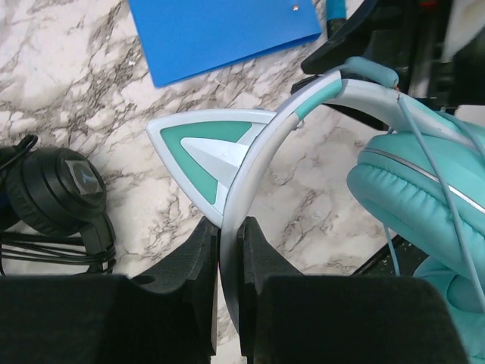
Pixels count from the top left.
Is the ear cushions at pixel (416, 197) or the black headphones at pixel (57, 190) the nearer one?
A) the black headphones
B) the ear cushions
B) the ear cushions
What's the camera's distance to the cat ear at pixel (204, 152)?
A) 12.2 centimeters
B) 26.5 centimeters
A) 12.2 centimeters
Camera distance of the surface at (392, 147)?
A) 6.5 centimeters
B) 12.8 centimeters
B) 12.8 centimeters
